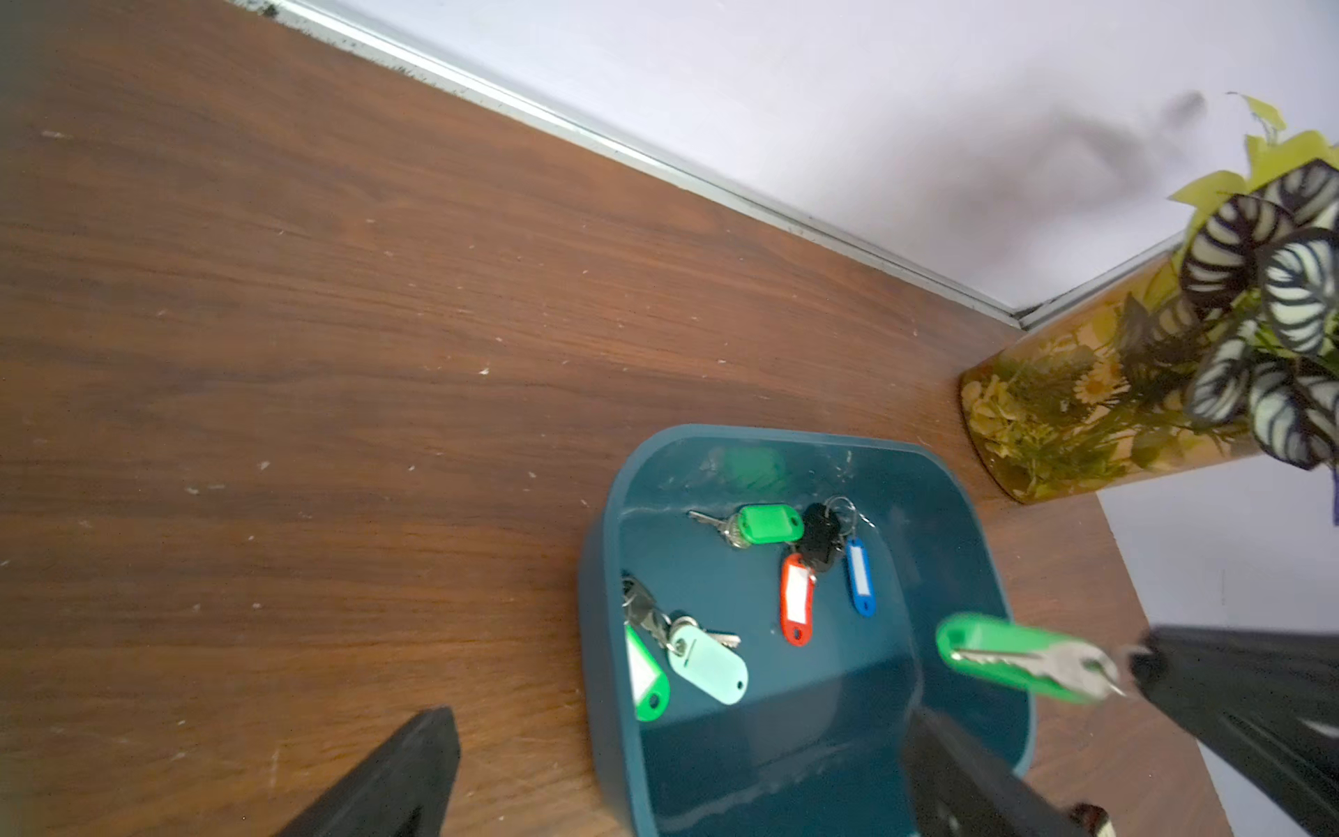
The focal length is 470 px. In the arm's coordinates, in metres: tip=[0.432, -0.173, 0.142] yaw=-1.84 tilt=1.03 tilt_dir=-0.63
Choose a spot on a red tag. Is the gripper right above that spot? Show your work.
Red tag: at (797, 577)
Going straight down, the gripper lands at: (517, 713)
Gap right in the image ≈ 0.150 m
Gap up in the image ≈ 0.065 m
Image right, in the arm's axes = (cos(yaw), sin(yaw)) = (cos(-1.84), sin(-1.84)) = (-0.266, -0.964)
Image up, in the arm's axes = (-sin(yaw), cos(yaw)) = (0.964, -0.266)
Move = gap right × image right + gap up × image up = 0.150 × (-0.266, -0.964) + 0.065 × (0.964, -0.266) = (0.023, -0.162) m
Target = tip + move = (0.432, -0.173) + (0.023, -0.162) = (0.455, -0.335) m
Length of the move = √(0.023² + (-0.162)²) = 0.164 m
Lined up (within 0.02 m)? 0.164 ≥ 0.02, so no
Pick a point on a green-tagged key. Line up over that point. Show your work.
Green-tagged key: at (648, 675)
Going straight down, the gripper lands at: (517, 713)
Gap right in the image ≈ 0.055 m
Gap up in the image ≈ 0.014 m
Image right, in the arm's axes = (cos(yaw), sin(yaw)) = (cos(-1.84), sin(-1.84)) = (-0.266, -0.964)
Image up, in the arm's axes = (-sin(yaw), cos(yaw)) = (0.964, -0.266)
Move = gap right × image right + gap up × image up = 0.055 × (-0.266, -0.964) + 0.014 × (0.964, -0.266) = (-0.001, -0.057) m
Target = tip + move = (0.432, -0.173) + (-0.001, -0.057) = (0.431, -0.230) m
Length of the move = √((-0.001)² + (-0.057)²) = 0.057 m
Already lined up (within 0.02 m)? 0.057 ≥ 0.02, so no
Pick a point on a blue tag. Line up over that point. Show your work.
Blue tag: at (858, 562)
Going straight down, the gripper lands at: (517, 713)
Gap right in the image ≈ 0.202 m
Gap up in the image ≈ 0.080 m
Image right, in the arm's axes = (cos(yaw), sin(yaw)) = (cos(-1.84), sin(-1.84)) = (-0.266, -0.964)
Image up, in the arm's axes = (-sin(yaw), cos(yaw)) = (0.964, -0.266)
Move = gap right × image right + gap up × image up = 0.202 × (-0.266, -0.964) + 0.080 × (0.964, -0.266) = (0.023, -0.216) m
Target = tip + move = (0.432, -0.173) + (0.023, -0.216) = (0.455, -0.389) m
Length of the move = √(0.023² + (-0.216)²) = 0.217 m
Already lined up (within 0.02 m)? 0.217 ≥ 0.02, so no
